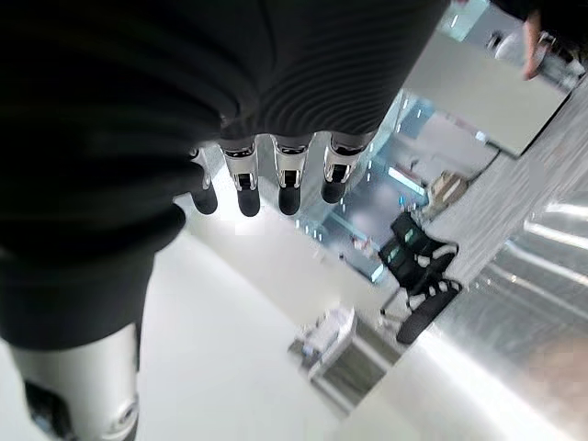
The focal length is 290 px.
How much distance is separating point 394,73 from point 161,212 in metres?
0.062

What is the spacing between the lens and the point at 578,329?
0.830 feet

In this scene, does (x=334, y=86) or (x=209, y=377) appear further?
(x=209, y=377)

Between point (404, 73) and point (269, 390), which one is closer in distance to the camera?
point (404, 73)

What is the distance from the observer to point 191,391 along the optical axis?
41.08 inches

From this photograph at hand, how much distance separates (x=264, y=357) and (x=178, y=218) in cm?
153.7

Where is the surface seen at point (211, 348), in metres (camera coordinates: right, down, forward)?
(-0.300, 0.502, 1.278)

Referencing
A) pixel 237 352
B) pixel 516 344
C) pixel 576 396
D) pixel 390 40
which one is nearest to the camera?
pixel 390 40

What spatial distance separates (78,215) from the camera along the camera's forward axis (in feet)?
0.156

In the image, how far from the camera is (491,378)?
0.975 feet

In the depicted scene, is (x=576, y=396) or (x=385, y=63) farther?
(x=576, y=396)

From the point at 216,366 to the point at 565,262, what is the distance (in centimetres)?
118.0

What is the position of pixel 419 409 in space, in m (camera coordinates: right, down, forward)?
(0.173, 0.217, 0.361)

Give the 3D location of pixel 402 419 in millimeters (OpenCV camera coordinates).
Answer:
(158, 237, 373)

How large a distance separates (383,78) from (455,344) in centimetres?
45.9

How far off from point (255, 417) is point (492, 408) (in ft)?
3.557

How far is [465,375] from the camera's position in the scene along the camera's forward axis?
0.341 meters

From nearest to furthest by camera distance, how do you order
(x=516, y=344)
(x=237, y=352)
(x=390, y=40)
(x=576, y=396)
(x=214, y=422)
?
(x=390, y=40) < (x=576, y=396) < (x=516, y=344) < (x=214, y=422) < (x=237, y=352)

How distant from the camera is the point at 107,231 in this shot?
0.052 m

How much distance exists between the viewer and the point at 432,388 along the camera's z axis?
1.238 ft

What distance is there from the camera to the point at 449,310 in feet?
1.765

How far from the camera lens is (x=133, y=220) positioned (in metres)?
0.055

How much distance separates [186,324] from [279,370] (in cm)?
53.2
